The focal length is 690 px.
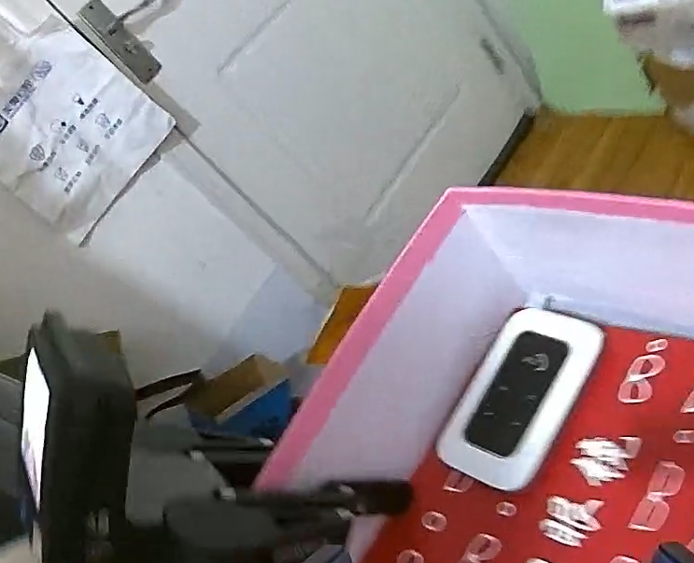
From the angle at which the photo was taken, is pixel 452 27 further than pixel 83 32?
Yes

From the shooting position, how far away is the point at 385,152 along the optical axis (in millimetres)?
1586

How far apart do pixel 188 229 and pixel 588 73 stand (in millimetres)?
1016

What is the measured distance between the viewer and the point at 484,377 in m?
0.35

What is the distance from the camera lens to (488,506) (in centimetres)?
31.1

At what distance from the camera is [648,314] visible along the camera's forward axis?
1.033 ft

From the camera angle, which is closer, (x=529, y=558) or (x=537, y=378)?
(x=529, y=558)

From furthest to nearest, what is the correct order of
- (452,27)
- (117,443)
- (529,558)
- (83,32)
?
(452,27)
(83,32)
(529,558)
(117,443)

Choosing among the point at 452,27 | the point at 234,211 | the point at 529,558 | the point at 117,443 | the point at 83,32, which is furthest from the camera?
the point at 452,27

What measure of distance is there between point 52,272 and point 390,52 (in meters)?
0.87

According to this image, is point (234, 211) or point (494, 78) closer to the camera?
point (234, 211)

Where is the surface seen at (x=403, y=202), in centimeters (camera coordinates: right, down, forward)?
(12.7, -18.7, 163.2)

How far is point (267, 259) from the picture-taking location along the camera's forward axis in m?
1.45

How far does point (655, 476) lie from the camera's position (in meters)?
0.27

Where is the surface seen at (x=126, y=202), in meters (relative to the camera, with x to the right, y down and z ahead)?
(-0.418, -0.158, 1.271)

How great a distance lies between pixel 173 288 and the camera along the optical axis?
1342 millimetres

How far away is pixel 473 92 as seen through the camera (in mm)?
1703

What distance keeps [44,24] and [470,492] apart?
1.17 meters

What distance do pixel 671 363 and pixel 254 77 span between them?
1.23 m

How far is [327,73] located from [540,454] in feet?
4.25

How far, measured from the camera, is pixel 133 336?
1304 mm

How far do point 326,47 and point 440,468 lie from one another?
4.203ft

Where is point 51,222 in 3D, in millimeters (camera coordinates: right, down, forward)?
(-541, -123, 1194)
